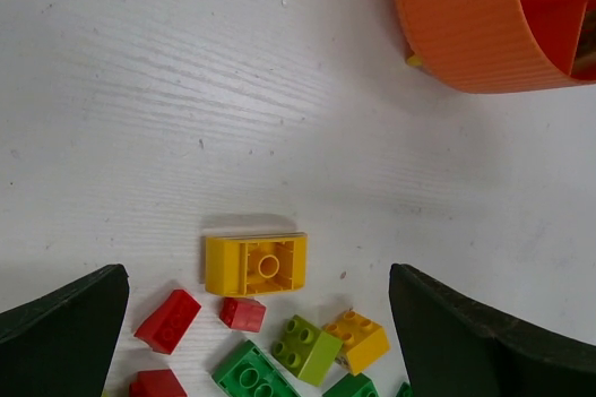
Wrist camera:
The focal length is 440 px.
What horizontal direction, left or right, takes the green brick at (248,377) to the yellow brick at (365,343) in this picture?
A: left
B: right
B: right
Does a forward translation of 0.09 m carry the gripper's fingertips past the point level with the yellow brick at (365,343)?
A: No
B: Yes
B: Yes
